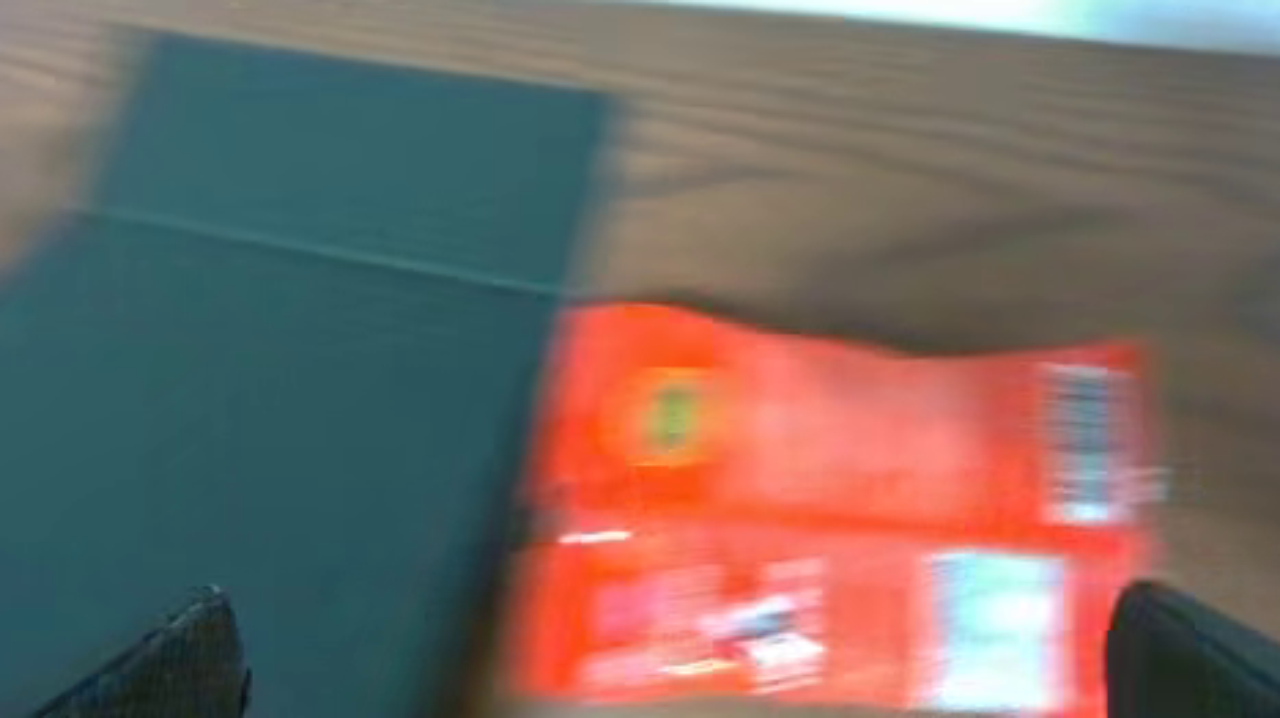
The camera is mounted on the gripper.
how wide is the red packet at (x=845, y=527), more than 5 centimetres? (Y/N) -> Y
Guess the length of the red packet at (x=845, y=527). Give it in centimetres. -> 17.1
